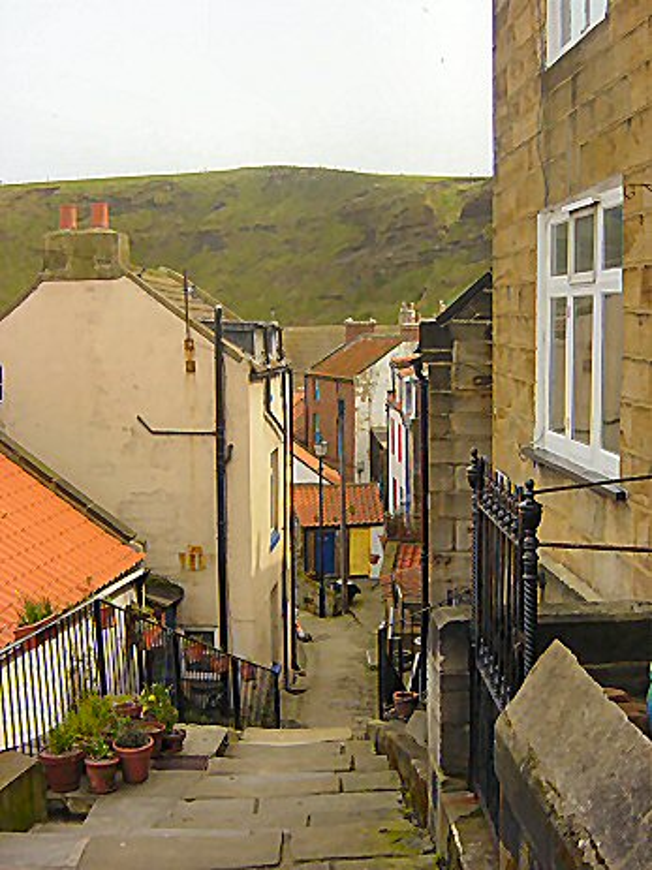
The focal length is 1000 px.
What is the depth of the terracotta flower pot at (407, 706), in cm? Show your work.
Edge pixels: (406, 691), (406, 722)
True size ~ 28.3 cm
Apparent size = 722 - 691 = 31 px
Depth = focal length * true size / apparent size = 1000 * 28.3 / 31 = 912.9 cm
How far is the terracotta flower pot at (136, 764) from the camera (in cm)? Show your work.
Edge pixels: (151, 737), (126, 783)
True size ~ 36.8 cm
Apparent size = sqrt((151 - 126)**2 + (783 - 737)**2) = 52 px
Depth = focal length * true size / apparent size = 1000 * 36.8 / 52 = 707.7 cm
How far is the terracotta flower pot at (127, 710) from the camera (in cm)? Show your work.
Edge pixels: (114, 710), (141, 710)
True size ~ 21.1 cm
Apparent size = 141 - 114 = 27 px
Depth = focal length * true size / apparent size = 1000 * 21.1 / 27 = 781.5 cm
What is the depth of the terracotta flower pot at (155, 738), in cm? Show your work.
Edge pixels: (145, 721), (156, 757)
True size ~ 28.9 cm
Apparent size = sqrt((156 - 145)**2 + (757 - 721)**2) = 38 px
Depth = focal length * true size / apparent size = 1000 * 28.9 / 38 = 760.5 cm
